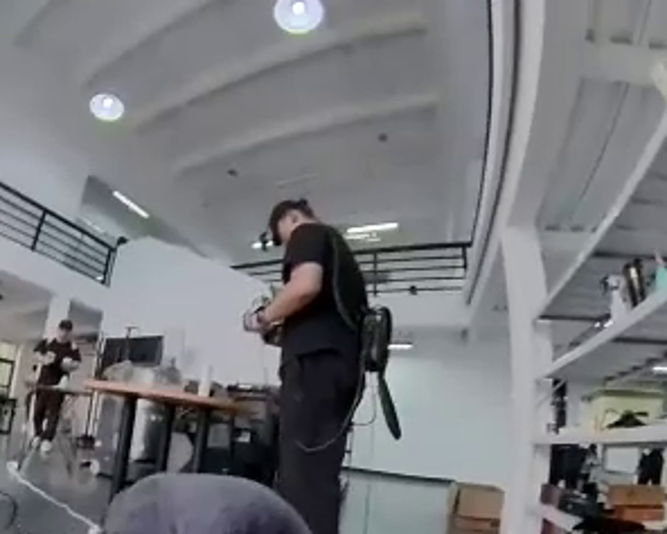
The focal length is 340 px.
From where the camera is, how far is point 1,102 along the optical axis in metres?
3.772

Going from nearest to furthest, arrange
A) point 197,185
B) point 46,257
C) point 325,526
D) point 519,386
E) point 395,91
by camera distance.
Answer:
1. point 325,526
2. point 519,386
3. point 46,257
4. point 395,91
5. point 197,185

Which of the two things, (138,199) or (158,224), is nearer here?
(138,199)

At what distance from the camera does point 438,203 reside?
785.2 centimetres

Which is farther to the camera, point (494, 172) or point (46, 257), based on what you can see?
point (46, 257)

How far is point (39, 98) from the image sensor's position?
4231mm

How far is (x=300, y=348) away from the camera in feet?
4.335

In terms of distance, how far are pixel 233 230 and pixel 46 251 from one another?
479.4cm

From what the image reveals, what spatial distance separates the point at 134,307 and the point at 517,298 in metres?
4.932

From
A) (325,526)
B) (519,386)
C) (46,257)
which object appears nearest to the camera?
(325,526)

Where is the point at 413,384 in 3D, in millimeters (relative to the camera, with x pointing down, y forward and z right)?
(1889, 5757, 1425)

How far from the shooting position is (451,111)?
218.34 inches

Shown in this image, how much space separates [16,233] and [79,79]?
110.73 inches

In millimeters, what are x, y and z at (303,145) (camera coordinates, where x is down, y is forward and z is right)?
(-2262, 6592, -478)

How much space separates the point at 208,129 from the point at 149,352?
14.041ft

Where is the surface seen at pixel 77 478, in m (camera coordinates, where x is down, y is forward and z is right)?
(1.557, 1.710, -1.879)

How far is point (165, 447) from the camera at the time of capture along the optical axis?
1.623 metres

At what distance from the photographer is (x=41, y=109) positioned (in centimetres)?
434.4

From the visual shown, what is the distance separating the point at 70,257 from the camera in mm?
4616

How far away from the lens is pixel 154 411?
224.3 cm

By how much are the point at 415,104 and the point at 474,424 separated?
16.640 ft

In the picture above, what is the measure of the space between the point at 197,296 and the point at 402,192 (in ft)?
16.145

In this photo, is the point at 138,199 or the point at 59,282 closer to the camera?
the point at 59,282
